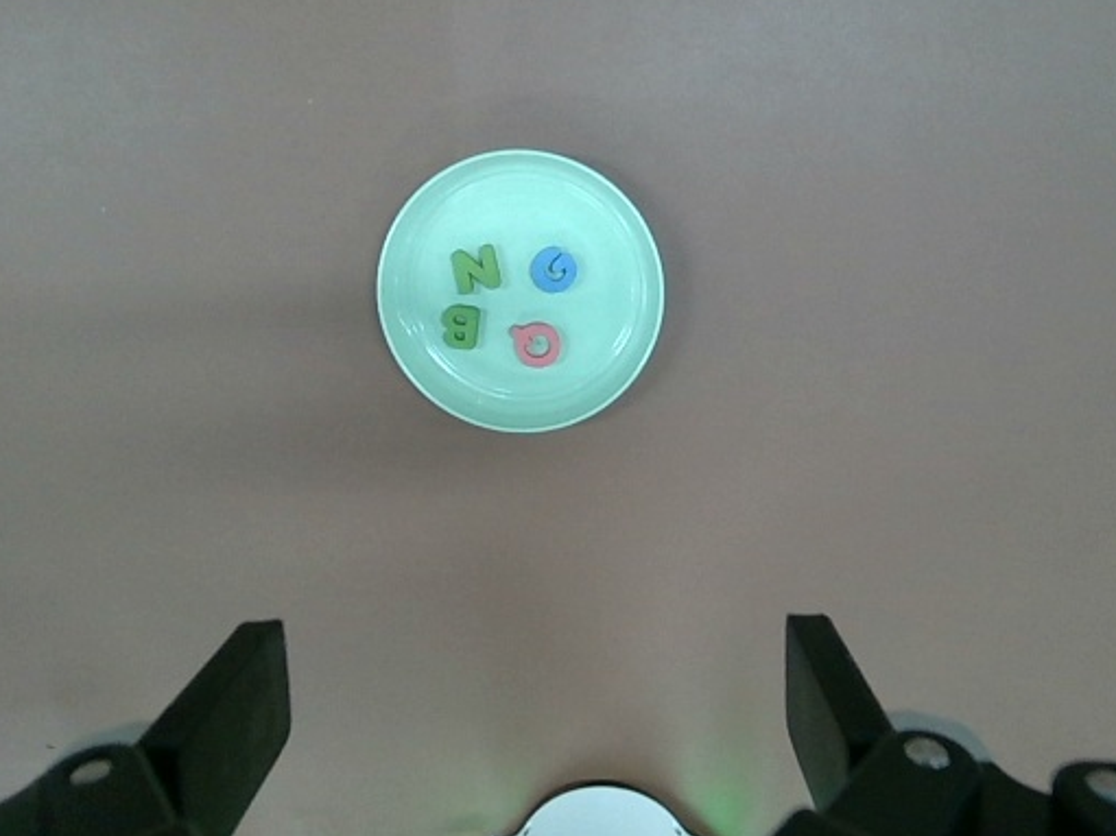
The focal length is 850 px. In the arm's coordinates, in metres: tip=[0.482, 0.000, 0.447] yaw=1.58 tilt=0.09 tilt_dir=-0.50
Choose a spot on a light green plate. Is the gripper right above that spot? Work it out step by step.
Light green plate: pixel (523, 282)
Going straight down, the gripper lands at: (598, 286)
Offset right in the image ≈ -0.054 m
Offset up in the image ≈ 0.003 m
Image right, in the arm's axes = (cos(yaw), sin(yaw)) = (cos(1.58), sin(1.58)) = (-0.009, 1.000)
Image up, in the arm's axes = (-sin(yaw), cos(yaw)) = (-1.000, -0.009)
Move = offset right × image right + offset up × image up = -0.054 × (-0.009, 1.000) + 0.003 × (-1.000, -0.009) = (-0.003, -0.054) m
Target = tip + move = (0.482, 0.000) + (-0.003, -0.054) = (0.479, -0.054) m
Distance to move = √((-0.003)² + (-0.054)²) = 0.054 m
Lined up (within 0.02 m)? 0.054 ≥ 0.02, so no
